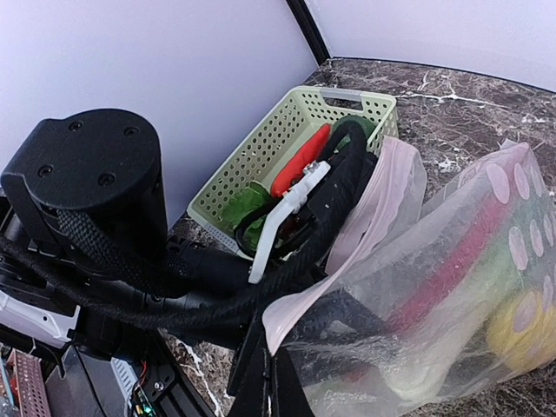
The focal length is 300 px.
[request] Work out how far the spot at (192,256) is from the camera's viewpoint.
[reply] From where the picture was taken, the spot at (192,256) is about 15.5 centimetres away.
[request] Depth of the spot at (100,285) from the viewer?
[reply] From the viewpoint of this photo, the spot at (100,285) is 14.3 centimetres away.
[request] the spot at (139,90) vs the spot at (209,275), which is further away
[reply] Between the spot at (139,90) and the spot at (209,275), the greater distance from the camera belongs to the spot at (139,90).
[request] Would you say the spot at (453,129) sits under 20 centimetres away from the camera?
[reply] Nope.
[request] Is distance camera to the spot at (463,122) smaller than 84 centimetres?
[reply] Yep.
[request] What's the depth of the spot at (129,53) in this frame?
[reply] The distance between the lens and the spot at (129,53) is 44.9 centimetres.
